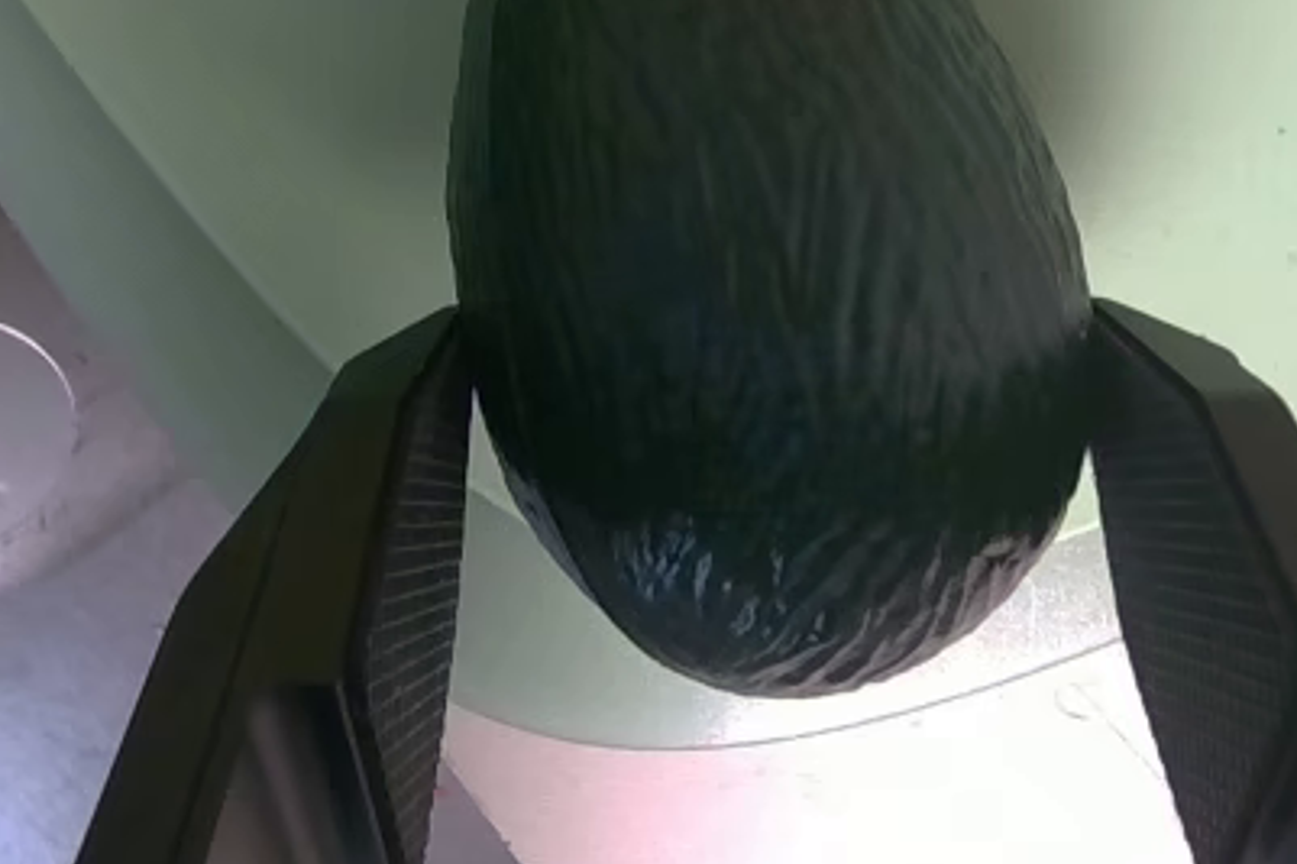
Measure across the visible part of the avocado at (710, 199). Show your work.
Actual size ≈ 5.1 cm
Opposite edges: (463, 308), (1008, 68)
Size in pixels = sqrt((1008 - 463)^2 + (308 - 68)^2) = 596 px
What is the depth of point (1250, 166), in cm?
15.2
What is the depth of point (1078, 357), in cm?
10.7
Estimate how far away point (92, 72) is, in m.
0.16
